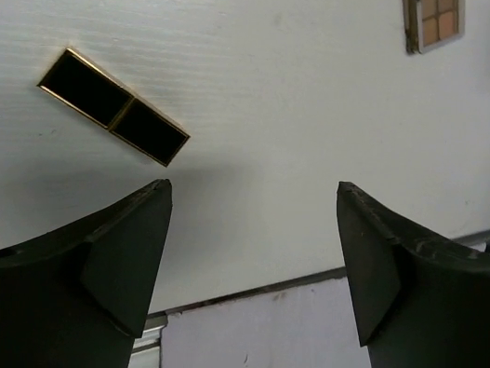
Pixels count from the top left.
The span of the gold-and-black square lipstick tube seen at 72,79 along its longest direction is 0.07 m.
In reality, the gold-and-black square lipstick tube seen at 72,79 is 0.02 m wide.
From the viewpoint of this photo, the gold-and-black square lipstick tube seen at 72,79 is 0.17 m away.
